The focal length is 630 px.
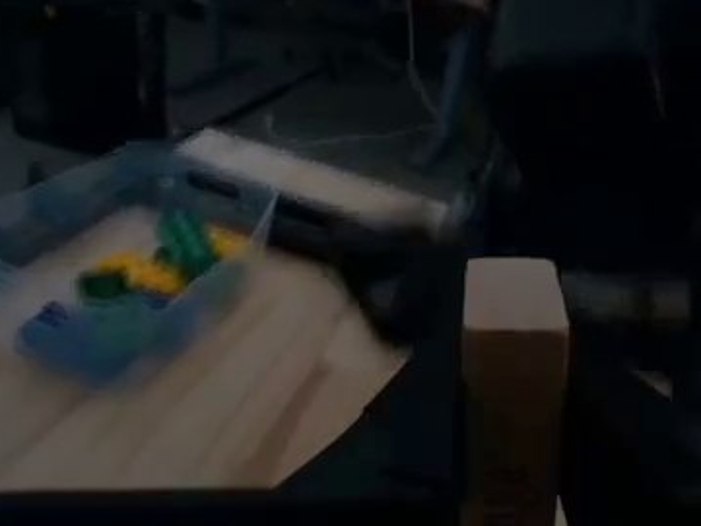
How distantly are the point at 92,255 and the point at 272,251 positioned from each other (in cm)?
14.8

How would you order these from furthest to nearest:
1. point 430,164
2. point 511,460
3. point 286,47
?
point 286,47 > point 430,164 > point 511,460

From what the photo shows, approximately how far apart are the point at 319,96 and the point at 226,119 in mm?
563

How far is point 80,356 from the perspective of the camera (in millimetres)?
443

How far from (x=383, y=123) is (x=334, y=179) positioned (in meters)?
2.361

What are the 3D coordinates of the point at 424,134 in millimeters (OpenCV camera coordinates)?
(357, -610, 2978)

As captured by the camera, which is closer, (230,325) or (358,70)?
(230,325)

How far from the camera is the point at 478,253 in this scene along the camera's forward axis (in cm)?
18.6

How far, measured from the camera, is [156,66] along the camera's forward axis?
235.6 centimetres

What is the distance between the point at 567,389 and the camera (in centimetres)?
8.3

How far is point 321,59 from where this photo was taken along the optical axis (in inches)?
140.55

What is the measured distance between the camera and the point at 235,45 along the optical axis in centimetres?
353.7

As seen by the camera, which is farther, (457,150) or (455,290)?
(457,150)

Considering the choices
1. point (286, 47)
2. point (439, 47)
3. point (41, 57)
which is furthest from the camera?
point (286, 47)

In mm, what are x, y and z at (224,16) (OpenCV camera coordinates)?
(-619, -1242, 3297)

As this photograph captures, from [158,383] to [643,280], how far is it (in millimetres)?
367

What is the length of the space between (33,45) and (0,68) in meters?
0.275

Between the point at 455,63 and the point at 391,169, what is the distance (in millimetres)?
604

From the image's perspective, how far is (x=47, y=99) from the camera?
7.912ft

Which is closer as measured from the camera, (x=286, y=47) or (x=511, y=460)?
(x=511, y=460)

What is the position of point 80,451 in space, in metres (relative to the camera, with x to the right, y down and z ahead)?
(-0.158, 0.113, 0.407)

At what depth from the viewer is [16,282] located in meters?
0.526

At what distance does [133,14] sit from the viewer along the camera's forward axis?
2.203 meters
